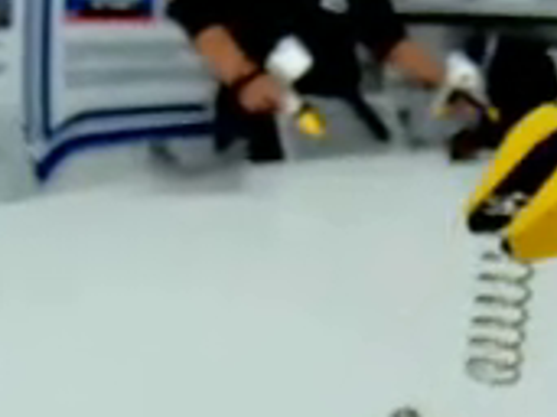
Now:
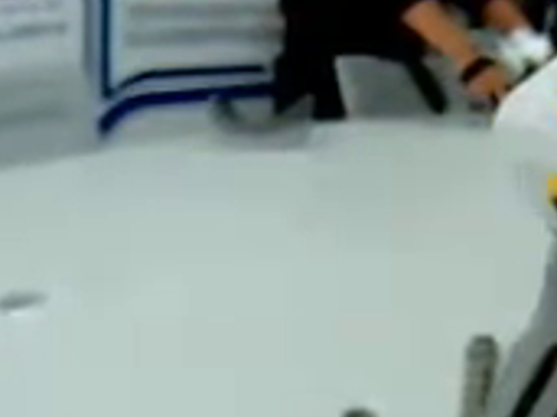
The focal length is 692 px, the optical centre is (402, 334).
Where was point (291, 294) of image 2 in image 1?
[220, 355]
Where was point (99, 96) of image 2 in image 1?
[37, 137]
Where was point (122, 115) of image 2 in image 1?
[59, 158]
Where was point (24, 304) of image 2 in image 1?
out of view
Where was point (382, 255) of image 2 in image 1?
[313, 309]
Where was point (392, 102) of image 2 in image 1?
[331, 142]
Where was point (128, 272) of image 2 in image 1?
[58, 332]
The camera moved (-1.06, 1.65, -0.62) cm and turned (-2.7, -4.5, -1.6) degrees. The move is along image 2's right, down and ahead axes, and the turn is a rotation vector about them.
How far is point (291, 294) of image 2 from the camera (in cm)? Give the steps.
Match in image 1: (220, 355)
Lens distortion: small
Corrected for the turn = (220, 355) rotated by (2.7, 4.5, 1.6) degrees = (277, 318)
Parallax in y = 318 - 294 = 24 px
Pixels from centre = 318 - 334 = -16 px
Depth = (focal length * move down - pixels from centre * move ahead) / parallax = (692 * 1.65 - (-16) * (-0.62)) / 24 = (1141.8 - 9.92) / 24 = 1131.88 / 24 = 47.2 cm
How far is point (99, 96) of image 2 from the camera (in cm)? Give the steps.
Match in image 1: (37, 137)
Lens distortion: too large to triangulate
Depth by eye: about 206.9 cm
